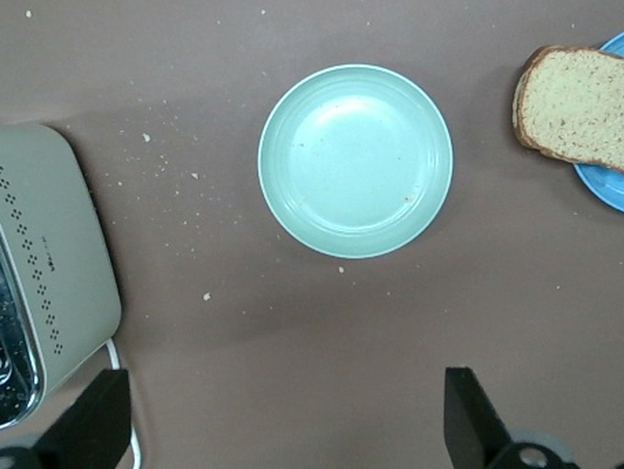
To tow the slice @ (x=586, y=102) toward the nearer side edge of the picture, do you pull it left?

No

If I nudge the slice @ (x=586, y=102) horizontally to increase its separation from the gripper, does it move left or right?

Right

